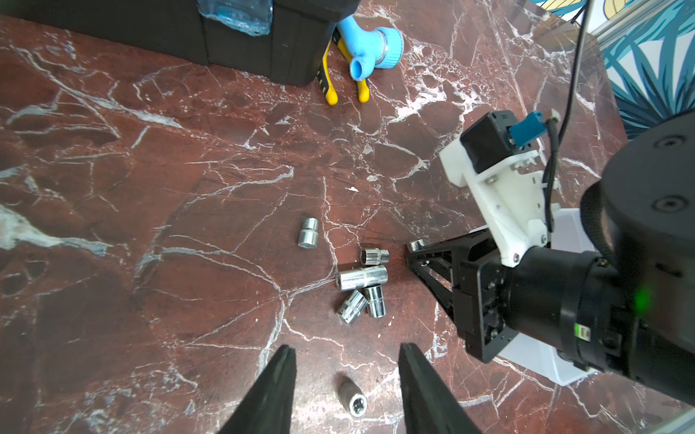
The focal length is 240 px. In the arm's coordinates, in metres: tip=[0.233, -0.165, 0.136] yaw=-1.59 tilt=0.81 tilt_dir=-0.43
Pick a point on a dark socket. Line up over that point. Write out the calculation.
Dark socket: pixel (353, 400)
Spot straight below the gripper: (288, 316)
Error right in the image: about 0.050 m
Error up in the image: about -0.058 m
Image right, in the arm's axes = (cos(yaw), sin(yaw)) = (cos(-1.59), sin(-1.59)) = (-0.019, -1.000)
Image up, in the arm's axes = (-sin(yaw), cos(yaw)) = (1.000, -0.019)
Move = error right * image right + error up * image up = 0.050 * (-0.019, -1.000) + (-0.058) * (1.000, -0.019) = (-0.059, -0.049) m
New position = tip + move = (0.233, -0.165) + (-0.059, -0.049) = (0.174, -0.214) m
Distance to move = sqrt((-0.059)^2 + (-0.049)^2) = 0.077 m
Already lined up (within 0.02 m)? 0.077 >= 0.02, so no
